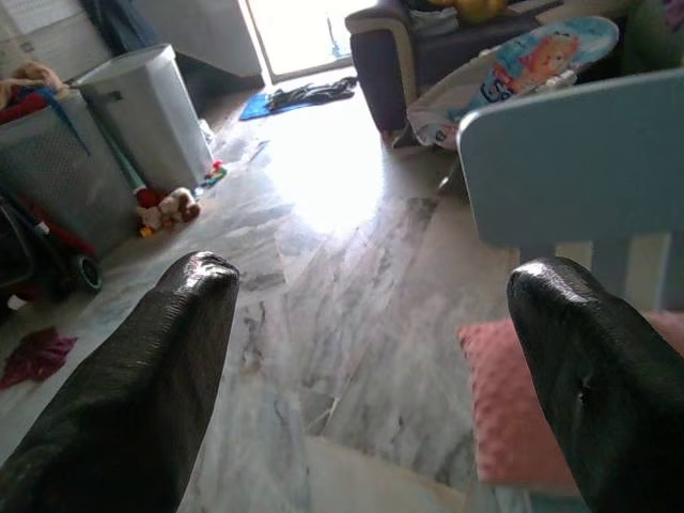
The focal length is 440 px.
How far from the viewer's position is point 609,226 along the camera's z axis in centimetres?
53.2

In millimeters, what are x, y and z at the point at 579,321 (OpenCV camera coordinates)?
(40, 11, 75)

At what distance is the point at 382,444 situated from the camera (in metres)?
0.900

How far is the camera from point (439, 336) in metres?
1.067

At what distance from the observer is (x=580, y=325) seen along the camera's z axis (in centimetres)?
7.4

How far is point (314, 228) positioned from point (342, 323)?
1.521 ft

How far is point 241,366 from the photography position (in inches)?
44.59

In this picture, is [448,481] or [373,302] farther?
[373,302]

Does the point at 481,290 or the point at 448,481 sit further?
the point at 481,290

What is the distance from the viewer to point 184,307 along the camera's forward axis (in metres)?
0.077

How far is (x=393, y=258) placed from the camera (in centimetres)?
131.9

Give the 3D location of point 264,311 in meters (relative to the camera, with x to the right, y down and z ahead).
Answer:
(-0.238, 0.161, 1.269)

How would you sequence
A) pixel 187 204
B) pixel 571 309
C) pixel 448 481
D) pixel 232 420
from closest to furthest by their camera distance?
pixel 571 309
pixel 448 481
pixel 232 420
pixel 187 204

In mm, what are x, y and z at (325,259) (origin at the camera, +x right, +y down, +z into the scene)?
(-68, 11, 1388)

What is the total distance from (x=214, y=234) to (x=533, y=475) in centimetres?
140.3

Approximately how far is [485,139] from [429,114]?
3.585 feet

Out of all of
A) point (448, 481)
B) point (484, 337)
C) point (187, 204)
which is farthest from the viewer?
point (187, 204)

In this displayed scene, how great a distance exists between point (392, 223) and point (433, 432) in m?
0.721

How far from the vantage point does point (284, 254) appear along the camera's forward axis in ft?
4.756

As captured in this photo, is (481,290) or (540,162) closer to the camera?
(540,162)

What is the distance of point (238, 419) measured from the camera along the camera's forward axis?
101.4 centimetres

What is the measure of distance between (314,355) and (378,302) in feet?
0.740

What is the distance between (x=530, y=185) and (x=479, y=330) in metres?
0.225
